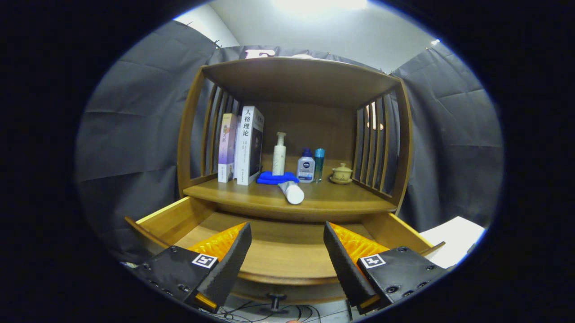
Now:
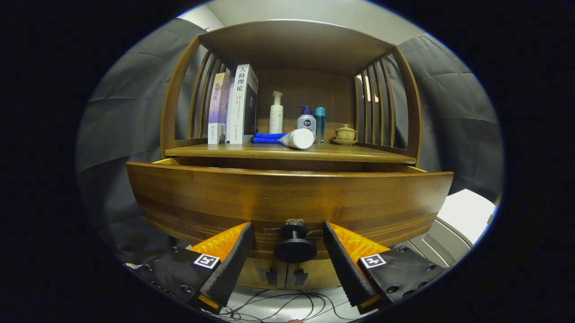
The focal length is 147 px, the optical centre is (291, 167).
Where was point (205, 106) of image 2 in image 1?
[216, 141]
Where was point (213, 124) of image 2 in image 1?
[222, 165]
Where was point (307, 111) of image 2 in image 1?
[307, 153]
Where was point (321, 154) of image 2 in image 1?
[308, 208]
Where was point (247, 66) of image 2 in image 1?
[252, 108]
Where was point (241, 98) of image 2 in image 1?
[247, 143]
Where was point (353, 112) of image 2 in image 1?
[352, 148]
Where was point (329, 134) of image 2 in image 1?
[327, 172]
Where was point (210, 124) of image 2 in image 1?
[220, 164]
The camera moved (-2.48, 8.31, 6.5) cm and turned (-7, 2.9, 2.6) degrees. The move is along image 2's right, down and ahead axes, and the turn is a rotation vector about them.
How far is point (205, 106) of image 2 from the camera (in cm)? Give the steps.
In image 1: (216, 141)
Lens distortion: too large to triangulate
Depth by eye ~ 34.8 cm
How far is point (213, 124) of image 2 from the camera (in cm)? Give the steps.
In image 1: (222, 165)
Lens distortion: too large to triangulate
Depth by eye ~ 33.5 cm
